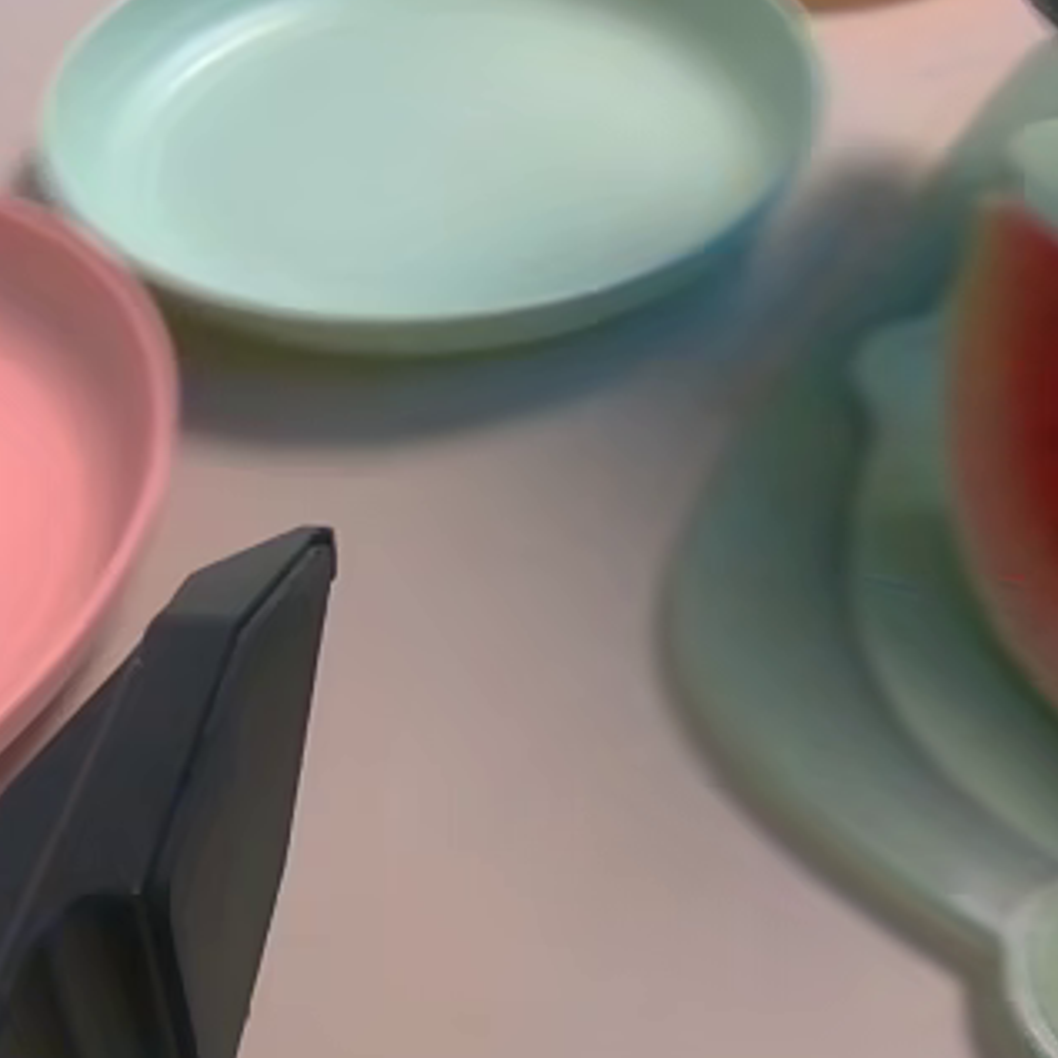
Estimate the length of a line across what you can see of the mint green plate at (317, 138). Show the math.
Physical span ≈ 18.4 cm
Edges: (41, 166), (818, 89)
Span in pixels = √((818 − 41)² + (166 − 89)²) = 781 px
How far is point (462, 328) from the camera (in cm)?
26.7
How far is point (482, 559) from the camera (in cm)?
24.9
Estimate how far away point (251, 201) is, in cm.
32.2
